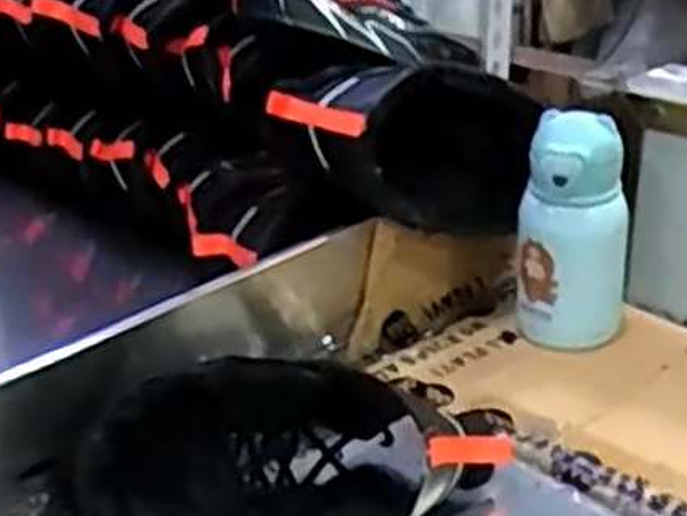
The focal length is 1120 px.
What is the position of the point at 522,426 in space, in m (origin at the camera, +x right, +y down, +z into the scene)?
(0.119, 0.112, 0.739)

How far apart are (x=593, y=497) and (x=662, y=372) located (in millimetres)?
148

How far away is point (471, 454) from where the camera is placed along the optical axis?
0.662 metres

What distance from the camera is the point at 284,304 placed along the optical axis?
785 millimetres

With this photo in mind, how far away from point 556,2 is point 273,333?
194.2 centimetres

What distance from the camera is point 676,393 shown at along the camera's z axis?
2.481ft

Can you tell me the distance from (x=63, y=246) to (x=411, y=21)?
1.646 feet

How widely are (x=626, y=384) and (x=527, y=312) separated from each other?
0.093 metres

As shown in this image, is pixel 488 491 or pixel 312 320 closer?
pixel 488 491

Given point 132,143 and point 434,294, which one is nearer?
point 434,294

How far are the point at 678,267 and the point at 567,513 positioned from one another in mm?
261

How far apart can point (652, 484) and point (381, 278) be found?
0.824ft

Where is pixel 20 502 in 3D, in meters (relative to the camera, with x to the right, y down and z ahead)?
(-0.196, 0.148, 0.670)

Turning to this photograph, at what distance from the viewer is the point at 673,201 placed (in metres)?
0.834

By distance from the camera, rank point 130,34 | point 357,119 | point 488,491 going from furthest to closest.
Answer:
point 130,34, point 357,119, point 488,491

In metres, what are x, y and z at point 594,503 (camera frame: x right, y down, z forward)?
(0.152, 0.149, 0.672)

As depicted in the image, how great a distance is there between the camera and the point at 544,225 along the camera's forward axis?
2.626 ft

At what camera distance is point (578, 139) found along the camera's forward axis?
30.07 inches

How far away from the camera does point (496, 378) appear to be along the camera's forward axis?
0.797 meters

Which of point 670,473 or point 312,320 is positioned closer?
point 670,473

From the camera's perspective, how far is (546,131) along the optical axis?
2.568 feet

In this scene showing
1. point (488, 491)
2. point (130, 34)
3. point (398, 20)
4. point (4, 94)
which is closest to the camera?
point (488, 491)

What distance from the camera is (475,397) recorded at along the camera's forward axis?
0.768 meters
